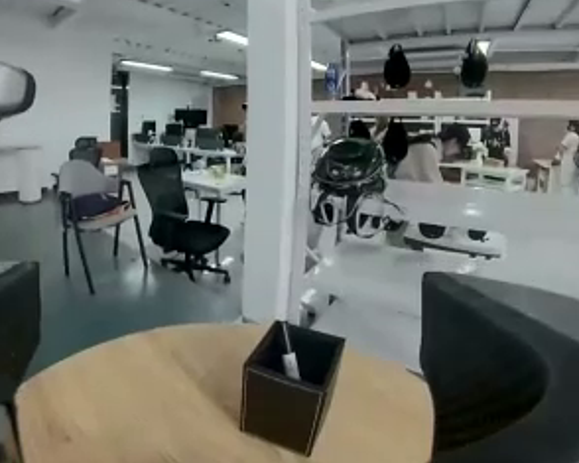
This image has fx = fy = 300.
**Please compute the straight-line distance between point (28, 132) and point (491, 140). [metres]**
6.56 m

**the depth at point (308, 18), in metres?**
1.13 m

**How much distance separates the camera from point (60, 237), in metres?**
2.40 m

**Estimate depth: point (28, 132). [metres]**
2.92 m

**what depth is point (491, 140) at
[metres]**
4.04 m

**the depth at point (180, 64), in metres?**
4.37 m

